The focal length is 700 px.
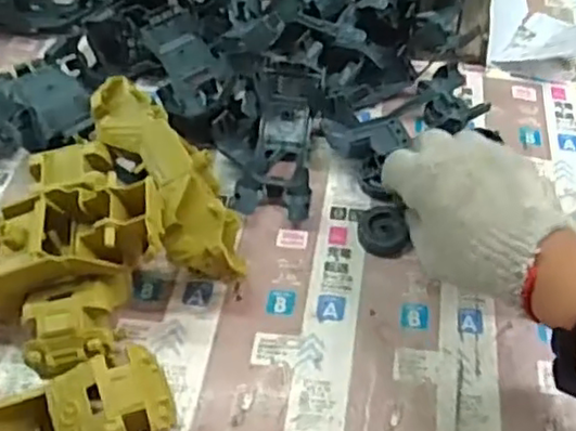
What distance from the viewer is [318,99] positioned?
59.1 cm

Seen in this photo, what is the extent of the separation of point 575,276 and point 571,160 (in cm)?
23.7

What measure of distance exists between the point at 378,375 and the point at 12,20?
19.11 inches

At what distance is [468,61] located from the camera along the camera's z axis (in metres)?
0.651

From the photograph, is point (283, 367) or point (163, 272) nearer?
point (283, 367)

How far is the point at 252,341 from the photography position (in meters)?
0.490

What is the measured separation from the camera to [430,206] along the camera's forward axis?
17.21 inches

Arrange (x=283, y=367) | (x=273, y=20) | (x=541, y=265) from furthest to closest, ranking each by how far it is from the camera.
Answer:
1. (x=273, y=20)
2. (x=283, y=367)
3. (x=541, y=265)

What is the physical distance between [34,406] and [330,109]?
0.307m

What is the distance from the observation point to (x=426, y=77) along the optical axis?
606mm

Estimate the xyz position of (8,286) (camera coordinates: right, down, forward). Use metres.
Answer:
(-0.171, 0.043, 0.464)

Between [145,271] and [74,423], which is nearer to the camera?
[74,423]

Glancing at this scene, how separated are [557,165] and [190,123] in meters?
0.308

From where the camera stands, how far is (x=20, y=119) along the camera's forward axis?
573mm

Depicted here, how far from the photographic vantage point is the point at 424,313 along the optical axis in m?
0.494

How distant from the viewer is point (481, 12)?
1.985 ft

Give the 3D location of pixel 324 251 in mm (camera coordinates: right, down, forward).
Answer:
(29, 27, 532)

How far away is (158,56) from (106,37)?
2.11 inches

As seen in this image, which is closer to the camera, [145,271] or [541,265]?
[541,265]

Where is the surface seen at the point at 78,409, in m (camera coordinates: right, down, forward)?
(-0.116, 0.110, 0.421)

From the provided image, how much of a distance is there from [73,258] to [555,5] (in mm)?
544

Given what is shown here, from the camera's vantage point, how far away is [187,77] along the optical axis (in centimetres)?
63.9

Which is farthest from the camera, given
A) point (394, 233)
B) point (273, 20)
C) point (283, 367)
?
point (273, 20)
